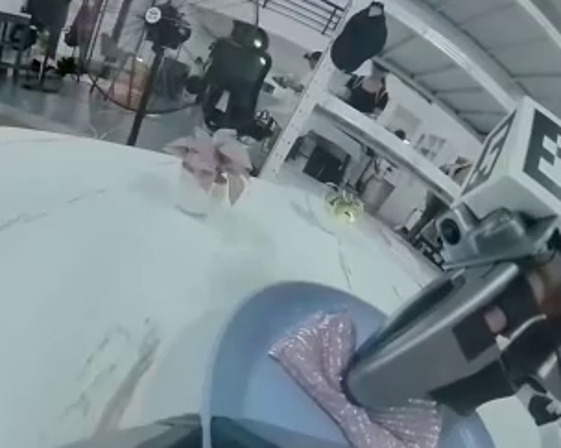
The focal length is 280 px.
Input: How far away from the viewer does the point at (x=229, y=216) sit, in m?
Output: 0.333 metres
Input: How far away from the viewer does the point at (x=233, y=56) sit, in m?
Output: 1.903 metres
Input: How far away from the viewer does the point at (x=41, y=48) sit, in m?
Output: 2.342 metres
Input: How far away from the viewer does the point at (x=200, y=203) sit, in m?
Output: 0.278 metres
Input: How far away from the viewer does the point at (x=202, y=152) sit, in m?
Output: 0.249 metres
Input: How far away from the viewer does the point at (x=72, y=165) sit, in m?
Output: 0.244 metres
